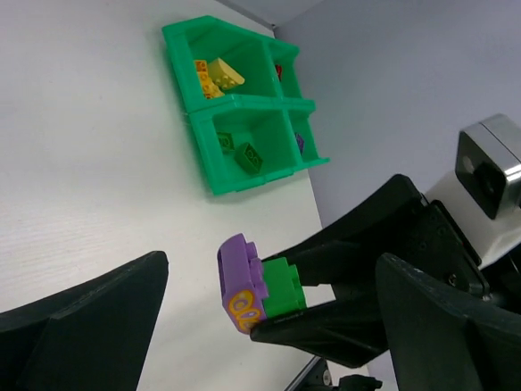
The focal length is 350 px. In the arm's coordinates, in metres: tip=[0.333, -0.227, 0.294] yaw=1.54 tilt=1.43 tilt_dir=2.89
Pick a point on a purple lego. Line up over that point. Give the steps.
Purple lego: pixel (241, 270)
Where the gripper would land: (3, 312)
Error right in the picture ≈ 0.011 m
Error up in the picture ≈ 0.002 m
Picture right, in the arm's axes = (cos(yaw), sin(yaw)) = (cos(1.54), sin(1.54)) = (0.031, 1.000)
Picture up, in the arm's axes = (-sin(yaw), cos(yaw)) = (-1.000, 0.031)
Move = error right × picture right + error up × picture up = 0.011 × (0.031, 1.000) + 0.002 × (-1.000, 0.031) = (-0.002, 0.011) m
New position = tip + move = (0.333, -0.227) + (-0.002, 0.011) = (0.331, -0.216) m
Length of the move = √((-0.002)² + 0.011²) = 0.011 m
Lined up before the move (within 0.02 m)? 0.011 < 0.02, so yes
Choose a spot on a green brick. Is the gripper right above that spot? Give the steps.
Green brick: pixel (286, 298)
Where the gripper would land: (3, 312)
Error right in the picture ≈ 0.045 m
Error up in the picture ≈ -0.007 m, ignoring height (the point only appears above the landing spot because of the viewpoint)
Picture right, in the arm's axes = (cos(yaw), sin(yaw)) = (cos(1.54), sin(1.54)) = (0.031, 1.000)
Picture up, in the arm's axes = (-sin(yaw), cos(yaw)) = (-1.000, 0.031)
Move = error right × picture right + error up × picture up = 0.045 × (0.031, 1.000) + (-0.007) × (-1.000, 0.031) = (0.008, 0.045) m
New position = tip + move = (0.333, -0.227) + (0.008, 0.045) = (0.341, -0.182) m
Length of the move = √(0.008² + 0.045²) = 0.046 m
Lined up (within 0.02 m)? 0.046 ≥ 0.02, so no
